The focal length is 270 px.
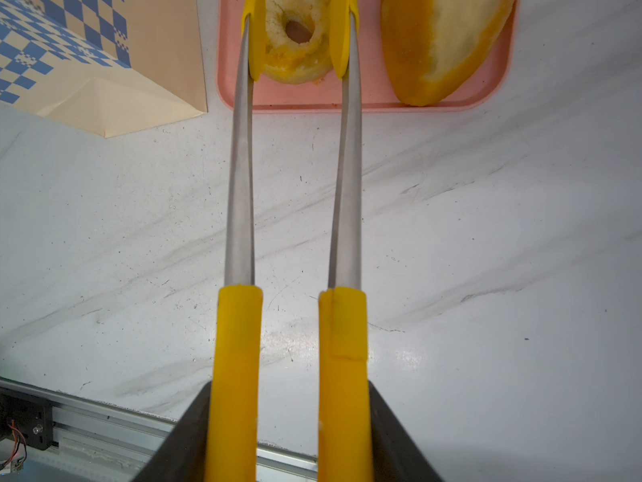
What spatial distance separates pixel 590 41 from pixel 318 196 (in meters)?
0.243

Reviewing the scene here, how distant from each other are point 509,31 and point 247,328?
30.3 cm

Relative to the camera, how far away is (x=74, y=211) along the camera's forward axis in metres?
0.332

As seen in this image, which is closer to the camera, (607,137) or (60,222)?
(607,137)

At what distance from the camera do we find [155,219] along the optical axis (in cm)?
31.3

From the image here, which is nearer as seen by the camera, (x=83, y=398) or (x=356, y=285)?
(x=356, y=285)

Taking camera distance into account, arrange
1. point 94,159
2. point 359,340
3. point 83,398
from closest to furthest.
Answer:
1. point 359,340
2. point 94,159
3. point 83,398

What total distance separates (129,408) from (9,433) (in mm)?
232

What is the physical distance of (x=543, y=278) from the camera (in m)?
0.258

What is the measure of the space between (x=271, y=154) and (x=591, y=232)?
28.9 centimetres

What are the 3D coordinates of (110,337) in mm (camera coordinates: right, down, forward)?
(-289, 123, 336)

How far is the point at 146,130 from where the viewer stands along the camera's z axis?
1.012 ft

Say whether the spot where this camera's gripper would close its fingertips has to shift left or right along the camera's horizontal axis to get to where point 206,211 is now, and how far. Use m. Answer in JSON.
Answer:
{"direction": "left", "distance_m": 0.124}

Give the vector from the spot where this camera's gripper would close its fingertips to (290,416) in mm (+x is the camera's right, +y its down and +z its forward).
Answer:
(-25, 134, 207)

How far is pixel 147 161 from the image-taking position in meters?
0.310

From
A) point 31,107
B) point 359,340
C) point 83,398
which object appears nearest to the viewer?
point 359,340

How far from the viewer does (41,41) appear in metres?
0.163

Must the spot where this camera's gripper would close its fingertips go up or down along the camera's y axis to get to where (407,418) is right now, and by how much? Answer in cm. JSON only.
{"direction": "down", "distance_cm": 11.5}

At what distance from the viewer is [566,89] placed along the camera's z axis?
247mm

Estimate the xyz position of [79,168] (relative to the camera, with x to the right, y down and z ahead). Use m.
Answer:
(-0.327, -0.091, 0.326)

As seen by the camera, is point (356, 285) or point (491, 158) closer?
point (356, 285)

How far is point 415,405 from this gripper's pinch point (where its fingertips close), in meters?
0.236

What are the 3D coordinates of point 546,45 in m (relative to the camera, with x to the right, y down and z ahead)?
(0.183, -0.150, 0.247)

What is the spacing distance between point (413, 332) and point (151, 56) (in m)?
0.341

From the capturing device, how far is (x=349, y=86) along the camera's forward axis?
100mm

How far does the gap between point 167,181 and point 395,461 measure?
0.336 m

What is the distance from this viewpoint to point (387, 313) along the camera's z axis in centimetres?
27.9
